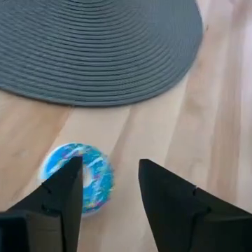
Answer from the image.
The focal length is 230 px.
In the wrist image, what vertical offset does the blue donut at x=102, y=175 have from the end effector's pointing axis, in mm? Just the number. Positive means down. 24
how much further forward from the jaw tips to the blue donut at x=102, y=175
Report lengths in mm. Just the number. 33
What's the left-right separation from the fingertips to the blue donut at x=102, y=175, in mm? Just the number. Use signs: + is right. -4
